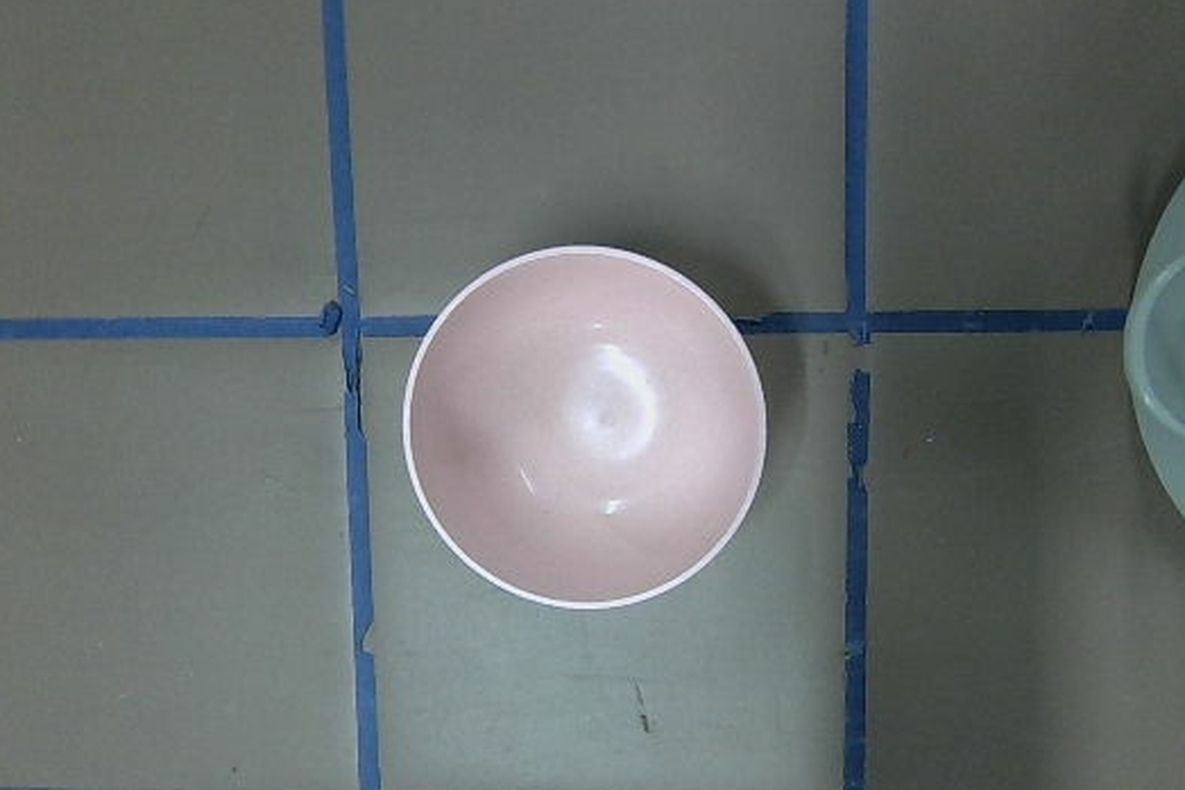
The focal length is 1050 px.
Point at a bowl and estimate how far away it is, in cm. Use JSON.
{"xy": [587, 404], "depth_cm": 48.9}
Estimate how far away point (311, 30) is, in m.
0.480
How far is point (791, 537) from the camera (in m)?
0.498
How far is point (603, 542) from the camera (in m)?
0.477
